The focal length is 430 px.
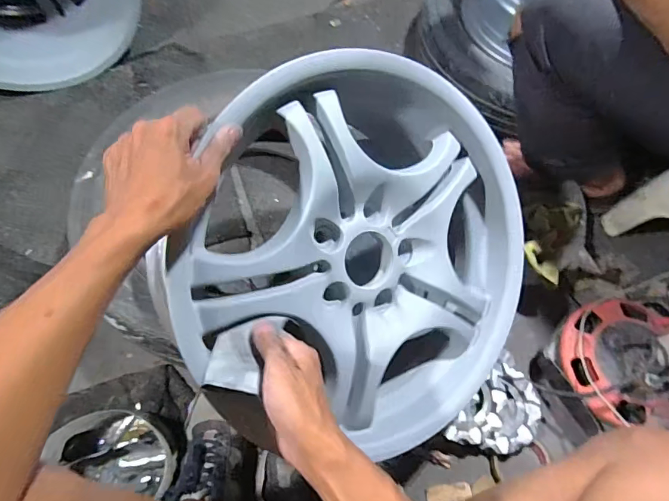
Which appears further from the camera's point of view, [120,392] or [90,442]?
[120,392]

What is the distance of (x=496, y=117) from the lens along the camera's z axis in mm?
857

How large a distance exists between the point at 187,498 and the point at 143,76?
2.962 feet

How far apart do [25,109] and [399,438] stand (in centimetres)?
104.8

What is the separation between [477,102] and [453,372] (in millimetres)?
550

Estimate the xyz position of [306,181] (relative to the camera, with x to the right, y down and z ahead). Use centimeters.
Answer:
(-3.0, -7.4, 46.4)

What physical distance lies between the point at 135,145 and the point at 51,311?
0.150m

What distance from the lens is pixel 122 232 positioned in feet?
0.989

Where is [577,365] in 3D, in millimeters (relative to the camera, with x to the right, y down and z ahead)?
(379, 180, 676)

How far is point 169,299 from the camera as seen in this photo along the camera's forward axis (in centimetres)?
38.9

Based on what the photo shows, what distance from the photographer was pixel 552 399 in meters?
0.725

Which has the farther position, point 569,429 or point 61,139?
point 61,139

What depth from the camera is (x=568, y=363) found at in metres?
0.680

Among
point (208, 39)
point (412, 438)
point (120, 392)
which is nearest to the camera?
point (412, 438)

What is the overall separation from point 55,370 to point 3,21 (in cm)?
116.4

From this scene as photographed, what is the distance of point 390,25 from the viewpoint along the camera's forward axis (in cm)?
106.8

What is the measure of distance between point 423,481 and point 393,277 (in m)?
0.361

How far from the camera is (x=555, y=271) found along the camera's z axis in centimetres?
72.4

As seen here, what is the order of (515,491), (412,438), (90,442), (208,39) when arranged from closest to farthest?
(515,491) → (412,438) → (90,442) → (208,39)

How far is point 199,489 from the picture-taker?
573 mm

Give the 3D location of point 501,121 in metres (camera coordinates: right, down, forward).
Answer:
(0.329, -0.254, 0.856)

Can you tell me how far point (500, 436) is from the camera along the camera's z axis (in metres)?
0.680

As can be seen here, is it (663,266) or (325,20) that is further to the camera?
(325,20)
